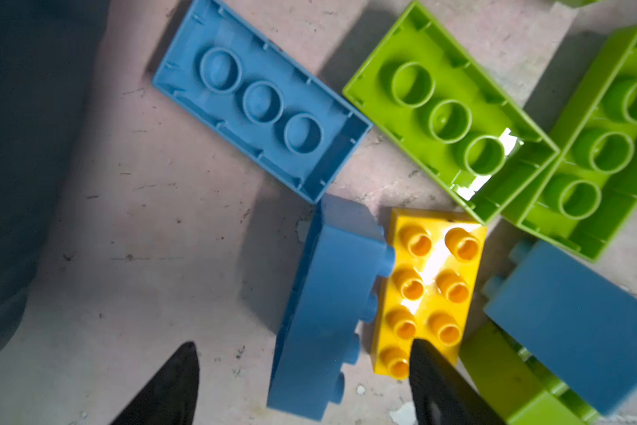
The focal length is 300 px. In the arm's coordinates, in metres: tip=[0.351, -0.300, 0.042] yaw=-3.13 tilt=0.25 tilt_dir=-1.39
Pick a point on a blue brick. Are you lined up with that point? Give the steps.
Blue brick: pixel (327, 319)
Spot straight below the gripper: (301, 344)
Error right in the picture: about 0.008 m
Error up in the picture: about 0.010 m
Picture right, in the arm's axes = (cos(yaw), sin(yaw)) = (cos(-3.13), sin(-3.13)) = (-1.000, -0.012)
Picture up, in the arm's axes = (-sin(yaw), cos(yaw)) = (0.012, -1.000)
Move = error right * picture right + error up * picture up = 0.008 * (-1.000, -0.012) + 0.010 * (0.012, -1.000) = (-0.008, -0.010) m
New position = tip + move = (0.351, -0.300) + (-0.008, -0.010) = (0.343, -0.310) m
Length of the move = sqrt((-0.008)^2 + (-0.010)^2) = 0.013 m
Lined up (within 0.02 m)? 0.013 < 0.02, so yes
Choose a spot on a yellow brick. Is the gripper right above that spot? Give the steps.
Yellow brick: pixel (427, 291)
Spot straight below the gripper: (301, 344)
Error right in the picture: about 0.046 m
Error up in the picture: about 0.006 m
Picture right, in the arm's axes = (cos(yaw), sin(yaw)) = (cos(-3.13), sin(-3.13)) = (-1.000, -0.012)
Picture up, in the arm's axes = (-sin(yaw), cos(yaw)) = (0.012, -1.000)
Move = error right * picture right + error up * picture up = 0.046 * (-1.000, -0.012) + 0.006 * (0.012, -1.000) = (-0.046, -0.007) m
New position = tip + move = (0.351, -0.300) + (-0.046, -0.007) = (0.305, -0.307) m
Length of the move = sqrt((-0.046)^2 + (-0.007)^2) = 0.047 m
Lined up (within 0.02 m)? 0.047 >= 0.02, so no
